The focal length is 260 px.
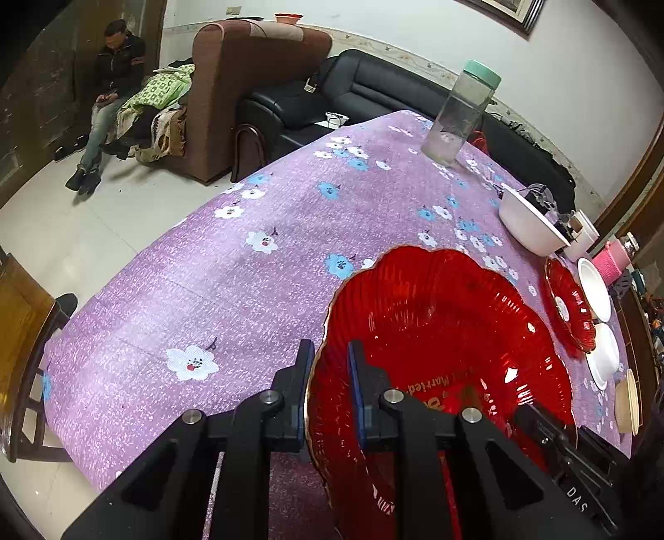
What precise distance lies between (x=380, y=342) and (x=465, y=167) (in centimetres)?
46.2

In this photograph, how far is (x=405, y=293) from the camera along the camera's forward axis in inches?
5.88

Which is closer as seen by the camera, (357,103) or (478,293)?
(478,293)

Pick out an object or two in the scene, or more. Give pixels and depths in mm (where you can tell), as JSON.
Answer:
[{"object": "wooden chair", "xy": [21, 345]}, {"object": "large red scalloped plate", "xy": [439, 345], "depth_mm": 157}]

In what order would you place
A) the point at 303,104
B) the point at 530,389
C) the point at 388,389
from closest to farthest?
1. the point at 388,389
2. the point at 530,389
3. the point at 303,104

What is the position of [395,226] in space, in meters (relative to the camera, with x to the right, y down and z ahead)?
(0.060, -0.050, 0.231)

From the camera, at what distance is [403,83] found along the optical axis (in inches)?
43.47

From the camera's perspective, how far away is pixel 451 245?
0.806 ft

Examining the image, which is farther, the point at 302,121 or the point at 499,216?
the point at 302,121

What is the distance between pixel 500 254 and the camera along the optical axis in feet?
0.907

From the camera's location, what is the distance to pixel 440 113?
1.101ft

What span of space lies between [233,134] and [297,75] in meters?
0.545

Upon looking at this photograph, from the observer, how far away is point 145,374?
96 millimetres

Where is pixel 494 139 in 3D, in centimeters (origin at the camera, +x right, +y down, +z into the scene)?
(94.1, -81.1, 108.5)

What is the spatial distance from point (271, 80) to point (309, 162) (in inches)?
49.42

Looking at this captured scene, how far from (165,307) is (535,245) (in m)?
0.418

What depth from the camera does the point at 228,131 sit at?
107.8 centimetres

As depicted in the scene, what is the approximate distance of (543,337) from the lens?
14.5 centimetres
